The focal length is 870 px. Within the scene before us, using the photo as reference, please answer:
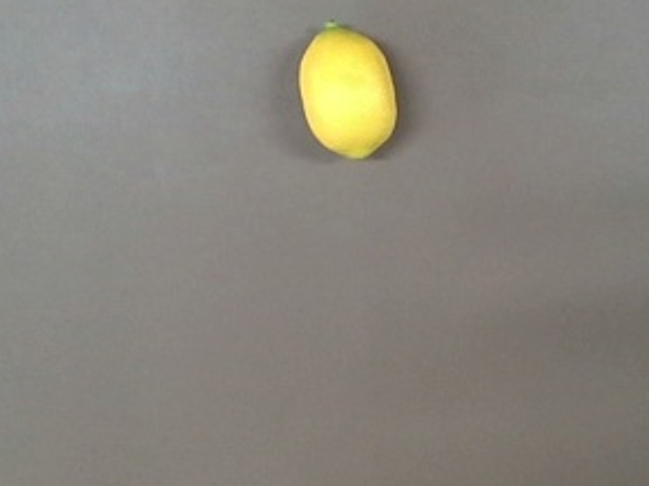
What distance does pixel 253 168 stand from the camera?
24.73 inches

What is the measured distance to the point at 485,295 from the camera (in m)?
0.64

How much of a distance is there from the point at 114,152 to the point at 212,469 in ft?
0.82

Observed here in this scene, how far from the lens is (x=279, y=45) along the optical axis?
61.4cm

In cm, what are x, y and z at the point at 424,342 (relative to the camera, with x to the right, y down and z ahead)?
(7.5, 7.4, 64.3)

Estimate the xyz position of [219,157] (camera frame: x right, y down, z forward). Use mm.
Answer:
(-76, -62, 628)

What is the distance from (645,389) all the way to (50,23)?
51.1cm

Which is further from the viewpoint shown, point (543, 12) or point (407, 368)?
point (407, 368)

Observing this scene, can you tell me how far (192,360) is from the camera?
652mm

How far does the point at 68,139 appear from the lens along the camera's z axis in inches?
24.82

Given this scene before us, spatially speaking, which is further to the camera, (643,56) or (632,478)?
(632,478)

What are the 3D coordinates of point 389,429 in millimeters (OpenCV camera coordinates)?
(49, 141, 654)

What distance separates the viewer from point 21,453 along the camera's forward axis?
0.67 m

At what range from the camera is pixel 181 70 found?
2.031 feet

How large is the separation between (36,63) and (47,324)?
7.56 inches

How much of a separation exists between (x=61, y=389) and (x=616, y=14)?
491mm

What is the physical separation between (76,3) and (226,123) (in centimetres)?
13.5

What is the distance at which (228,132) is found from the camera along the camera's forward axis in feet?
2.05

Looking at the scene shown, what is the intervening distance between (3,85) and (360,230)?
0.911 ft

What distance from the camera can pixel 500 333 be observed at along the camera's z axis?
63.9cm

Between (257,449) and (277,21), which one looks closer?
(277,21)
